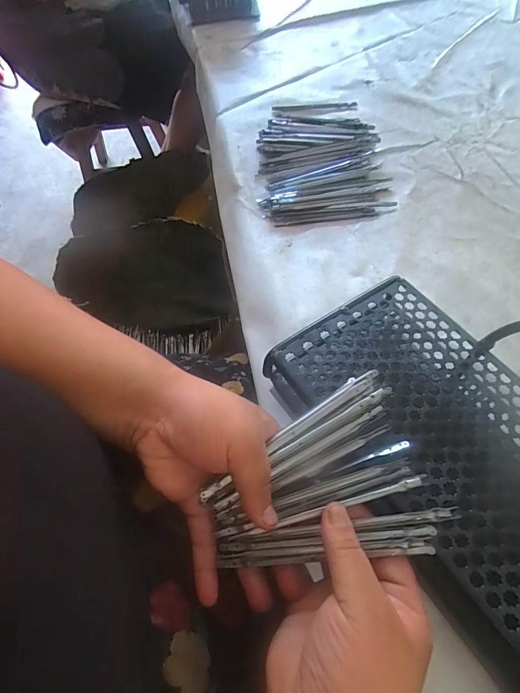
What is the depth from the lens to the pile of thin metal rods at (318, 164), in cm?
53.4
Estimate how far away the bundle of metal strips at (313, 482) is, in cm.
24.6
